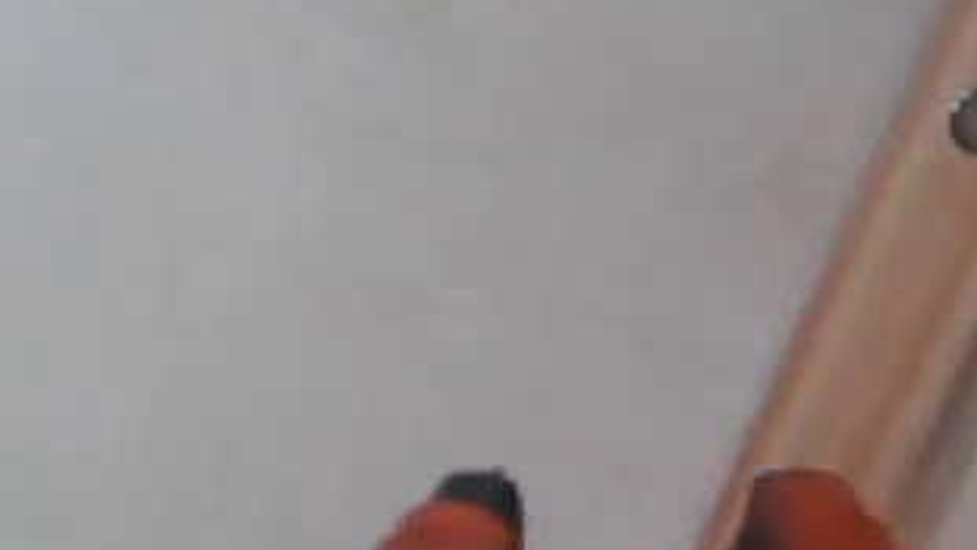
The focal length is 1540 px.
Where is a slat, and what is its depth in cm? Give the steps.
Location: (900, 303)
Edge pixels: (779, 371), (927, 441)
Size in pixels = √((927 − 779)² + (441 − 371)²) = 164 px
True size ≈ 1.8 cm
Depth = focal length × true size / size in pixels = 1540 × 1.8 / 164 = 16.9 cm
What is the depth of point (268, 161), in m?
0.176
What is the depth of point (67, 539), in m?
0.186
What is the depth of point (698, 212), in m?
0.172
